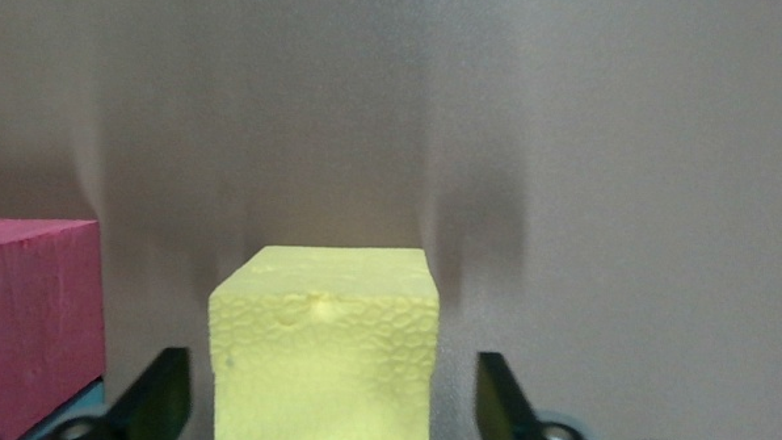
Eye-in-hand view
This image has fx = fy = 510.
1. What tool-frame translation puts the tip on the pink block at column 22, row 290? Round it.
left by 9 cm, up by 3 cm, back by 1 cm
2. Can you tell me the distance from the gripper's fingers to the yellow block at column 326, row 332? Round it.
5 cm
